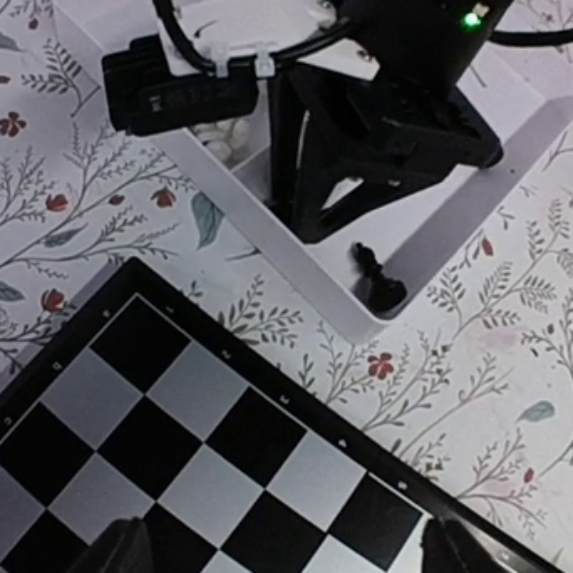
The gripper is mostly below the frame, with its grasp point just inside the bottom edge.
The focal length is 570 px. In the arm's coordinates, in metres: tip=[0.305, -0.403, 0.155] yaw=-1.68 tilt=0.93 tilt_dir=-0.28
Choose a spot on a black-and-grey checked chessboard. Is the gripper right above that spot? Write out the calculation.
Black-and-grey checked chessboard: pixel (283, 521)
Where the gripper would land: (214, 535)
Error right in the image ≈ 0.029 m
Error up in the image ≈ 0.006 m
Image right, in the arm's axes = (cos(yaw), sin(yaw)) = (cos(-1.68), sin(-1.68)) = (-0.109, -0.994)
Image up, in the arm's axes = (-sin(yaw), cos(yaw)) = (0.994, -0.109)
Move = error right × image right + error up × image up = 0.029 × (-0.109, -0.994) + 0.006 × (0.994, -0.109) = (0.003, -0.029) m
Target = tip + move = (0.305, -0.403) + (0.003, -0.029) = (0.308, -0.432) m
Length of the move = √(0.003² + (-0.029)²) = 0.029 m
Lined up (within 0.02 m)? 0.029 ≥ 0.02, so no
